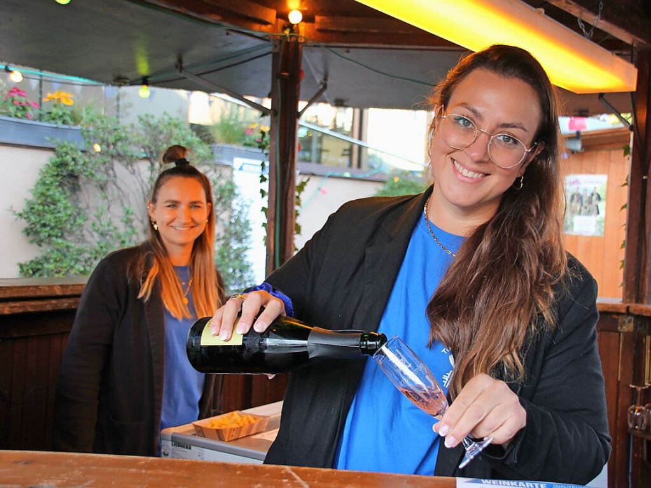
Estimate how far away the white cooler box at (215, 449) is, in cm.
183.2
